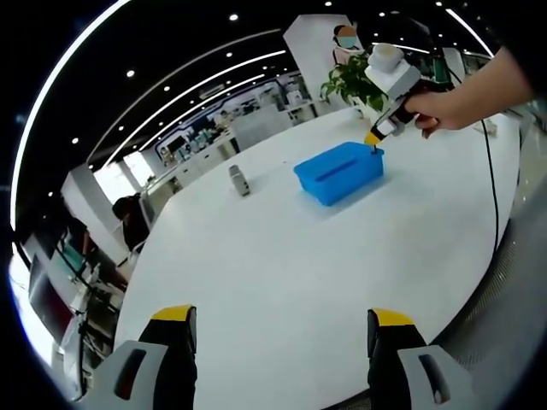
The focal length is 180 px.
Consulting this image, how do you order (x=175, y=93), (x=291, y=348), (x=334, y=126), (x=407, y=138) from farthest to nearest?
(x=175, y=93) > (x=334, y=126) > (x=407, y=138) > (x=291, y=348)

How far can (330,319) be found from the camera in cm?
17.8

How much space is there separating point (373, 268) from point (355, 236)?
64 millimetres

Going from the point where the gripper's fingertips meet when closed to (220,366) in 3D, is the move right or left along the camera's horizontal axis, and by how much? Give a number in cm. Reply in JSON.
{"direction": "left", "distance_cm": 8.7}

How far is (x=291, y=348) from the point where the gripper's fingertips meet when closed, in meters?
0.098

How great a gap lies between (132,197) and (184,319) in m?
1.637

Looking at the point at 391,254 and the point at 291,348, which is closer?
the point at 291,348

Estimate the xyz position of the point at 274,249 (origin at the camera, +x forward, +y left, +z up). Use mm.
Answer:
(298, 15, -47)

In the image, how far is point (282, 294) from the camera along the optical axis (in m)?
0.228

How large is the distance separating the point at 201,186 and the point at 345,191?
0.730m

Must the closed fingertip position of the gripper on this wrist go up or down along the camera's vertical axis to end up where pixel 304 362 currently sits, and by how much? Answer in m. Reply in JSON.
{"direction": "down", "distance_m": 0.091}

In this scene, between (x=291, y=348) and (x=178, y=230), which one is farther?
(x=178, y=230)

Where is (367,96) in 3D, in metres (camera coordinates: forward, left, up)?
(0.500, -0.314, 0.471)

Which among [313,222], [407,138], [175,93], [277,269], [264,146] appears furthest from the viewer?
[175,93]

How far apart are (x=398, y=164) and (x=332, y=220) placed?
22.5cm

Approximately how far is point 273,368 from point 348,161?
1.442ft

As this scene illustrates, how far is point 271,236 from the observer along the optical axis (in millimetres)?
328

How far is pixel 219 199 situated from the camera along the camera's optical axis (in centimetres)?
57.0

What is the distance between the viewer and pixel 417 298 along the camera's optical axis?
0.146 metres

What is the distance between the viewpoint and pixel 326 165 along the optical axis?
0.397 metres

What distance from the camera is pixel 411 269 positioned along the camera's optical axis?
174mm

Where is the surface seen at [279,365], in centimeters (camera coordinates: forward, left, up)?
(15.4, 0.4, -15.9)

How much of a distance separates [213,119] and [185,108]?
1.007 meters

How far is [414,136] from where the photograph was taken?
408 millimetres

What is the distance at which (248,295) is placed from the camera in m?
0.247

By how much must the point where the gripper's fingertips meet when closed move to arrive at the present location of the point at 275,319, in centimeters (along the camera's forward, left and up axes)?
(8.7, 1.4, -6.4)

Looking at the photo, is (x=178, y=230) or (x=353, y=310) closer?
(x=353, y=310)
